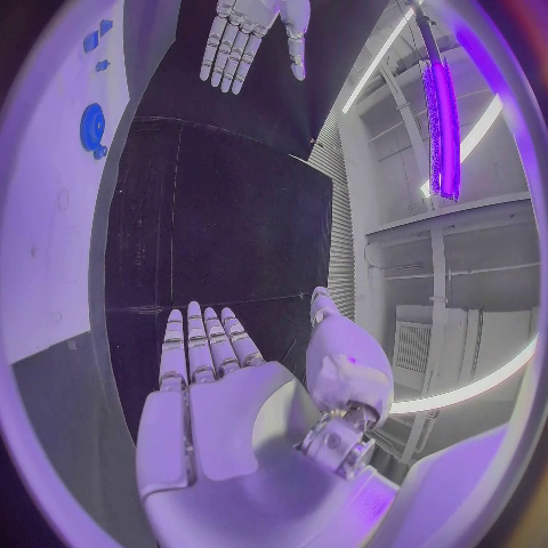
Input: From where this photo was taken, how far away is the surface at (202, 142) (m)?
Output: 0.704m
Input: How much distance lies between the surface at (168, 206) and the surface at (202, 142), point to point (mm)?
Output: 343mm
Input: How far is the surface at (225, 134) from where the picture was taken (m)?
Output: 0.751m
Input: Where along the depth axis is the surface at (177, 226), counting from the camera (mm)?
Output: 689mm
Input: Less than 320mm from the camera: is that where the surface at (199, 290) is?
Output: No
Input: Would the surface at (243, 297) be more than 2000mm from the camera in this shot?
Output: No
